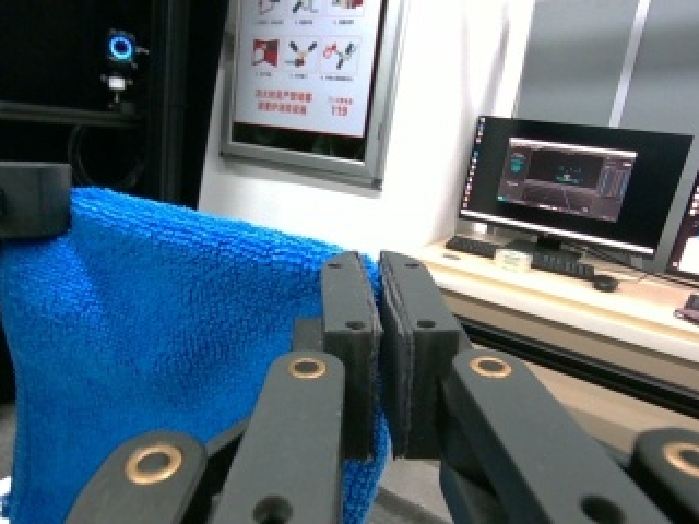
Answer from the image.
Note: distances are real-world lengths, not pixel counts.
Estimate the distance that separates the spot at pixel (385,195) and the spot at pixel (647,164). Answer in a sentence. Going straight from the spot at pixel (385,195) to the spot at pixel (647,164) covers 2.5 feet.
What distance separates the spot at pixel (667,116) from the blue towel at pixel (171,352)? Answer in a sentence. Going straight from the spot at pixel (667,116) to the blue towel at pixel (171,352) covers 6.0 feet.
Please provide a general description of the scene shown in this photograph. A dark mechanical gripper is in the foreground, with a piece of blue cloth held up beside and behind its fingers. In the background, a light-coloured desk holds computer equipment, including a monitor that is switched on. A framed poster with pictures and red writing hangs on a white wall, and a dark area with a device showing a glowing ring is at the left.
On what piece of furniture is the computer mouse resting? On the desk
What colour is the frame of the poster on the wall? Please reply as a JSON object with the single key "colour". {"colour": "grey"}
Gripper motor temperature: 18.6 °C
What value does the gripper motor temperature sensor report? 18.6 °C
